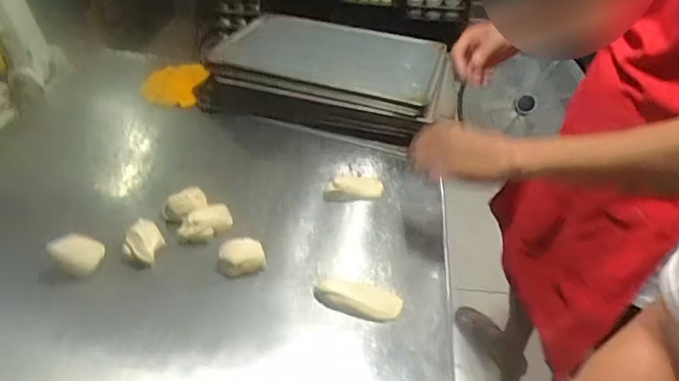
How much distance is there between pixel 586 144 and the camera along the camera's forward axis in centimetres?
61.9

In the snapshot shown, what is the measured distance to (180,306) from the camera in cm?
82.7

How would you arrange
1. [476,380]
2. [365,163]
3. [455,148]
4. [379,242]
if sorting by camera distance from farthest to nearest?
[476,380], [365,163], [379,242], [455,148]

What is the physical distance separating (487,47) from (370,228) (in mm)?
351

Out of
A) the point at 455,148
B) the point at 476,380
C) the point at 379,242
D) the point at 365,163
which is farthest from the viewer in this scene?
the point at 476,380

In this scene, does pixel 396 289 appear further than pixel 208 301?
No

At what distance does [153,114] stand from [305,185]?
0.388 meters

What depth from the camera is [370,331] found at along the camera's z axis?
0.668m

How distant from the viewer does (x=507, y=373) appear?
1525 mm

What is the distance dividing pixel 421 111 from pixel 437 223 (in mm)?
232

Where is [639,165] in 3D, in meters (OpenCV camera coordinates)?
(0.341, -0.028, 0.587)

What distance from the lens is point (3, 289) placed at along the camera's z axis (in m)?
1.129

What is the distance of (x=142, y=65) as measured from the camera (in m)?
1.190

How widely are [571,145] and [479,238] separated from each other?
3.125 feet

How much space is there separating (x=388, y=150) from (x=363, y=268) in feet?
1.044

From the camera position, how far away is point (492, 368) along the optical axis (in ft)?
5.028

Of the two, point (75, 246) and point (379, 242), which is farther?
point (379, 242)

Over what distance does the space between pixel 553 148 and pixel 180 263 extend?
55.5 centimetres

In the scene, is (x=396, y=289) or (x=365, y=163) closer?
(x=396, y=289)

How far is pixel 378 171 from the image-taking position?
0.947 metres

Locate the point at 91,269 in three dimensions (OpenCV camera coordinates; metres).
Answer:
(-0.352, 0.113, 0.733)

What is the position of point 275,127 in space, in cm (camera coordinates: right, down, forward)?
(-13.1, -12.9, 105.7)

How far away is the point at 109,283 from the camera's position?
0.780 m
